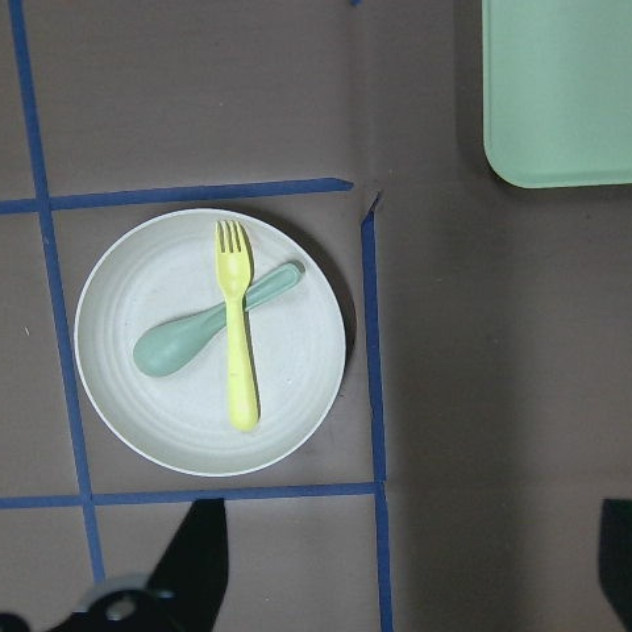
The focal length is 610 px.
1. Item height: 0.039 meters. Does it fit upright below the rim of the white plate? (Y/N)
N
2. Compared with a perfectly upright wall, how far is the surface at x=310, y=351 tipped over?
~85 deg
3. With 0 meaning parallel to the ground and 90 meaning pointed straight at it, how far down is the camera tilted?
~79 deg
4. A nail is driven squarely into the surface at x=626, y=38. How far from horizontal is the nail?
~88 deg
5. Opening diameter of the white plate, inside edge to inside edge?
~0.192 meters
